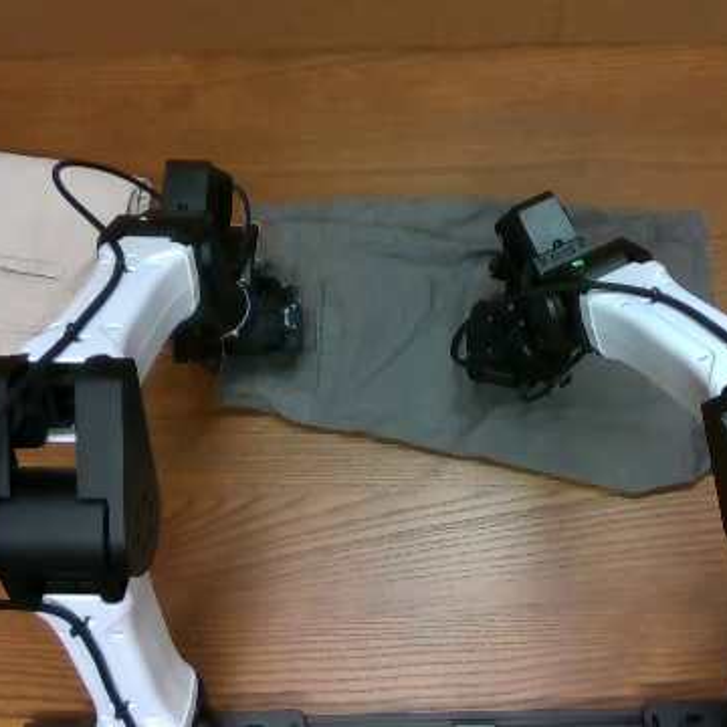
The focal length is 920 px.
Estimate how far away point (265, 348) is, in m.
0.848
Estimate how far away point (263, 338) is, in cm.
84.3
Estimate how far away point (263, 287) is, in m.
0.856
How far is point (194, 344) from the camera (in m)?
0.851
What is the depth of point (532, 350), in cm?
80.4
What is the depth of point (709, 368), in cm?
54.1
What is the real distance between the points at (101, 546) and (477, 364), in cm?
40.7
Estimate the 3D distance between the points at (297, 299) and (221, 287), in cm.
15.3
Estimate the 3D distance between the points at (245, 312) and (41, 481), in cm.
34.4
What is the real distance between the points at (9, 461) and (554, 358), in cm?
46.4
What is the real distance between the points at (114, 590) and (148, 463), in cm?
7.3
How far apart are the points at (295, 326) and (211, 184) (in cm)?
15.8
